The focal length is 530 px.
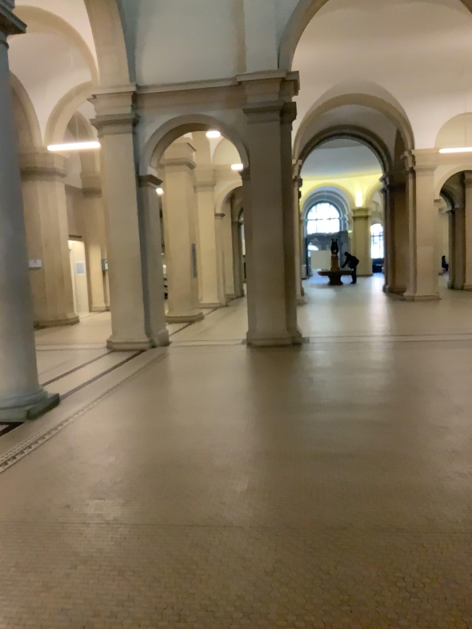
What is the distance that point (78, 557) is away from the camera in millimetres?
2795

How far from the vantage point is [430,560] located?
2658 millimetres

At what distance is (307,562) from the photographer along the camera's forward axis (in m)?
2.67

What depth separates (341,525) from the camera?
9.89 ft

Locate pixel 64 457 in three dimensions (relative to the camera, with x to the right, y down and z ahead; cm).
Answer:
(-138, 120, 424)

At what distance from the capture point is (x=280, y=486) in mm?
3561

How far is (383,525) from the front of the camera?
3.00 meters

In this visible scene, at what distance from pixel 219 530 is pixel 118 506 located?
0.74 m

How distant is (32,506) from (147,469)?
84 centimetres

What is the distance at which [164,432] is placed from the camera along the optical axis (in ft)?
15.5

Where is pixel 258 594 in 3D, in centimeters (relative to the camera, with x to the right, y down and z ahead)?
(11, 134, 245)

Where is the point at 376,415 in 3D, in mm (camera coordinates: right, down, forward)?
(1326, 1012, 4945)

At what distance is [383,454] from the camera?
405 centimetres

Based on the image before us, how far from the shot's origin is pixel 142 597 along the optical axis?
96.9 inches
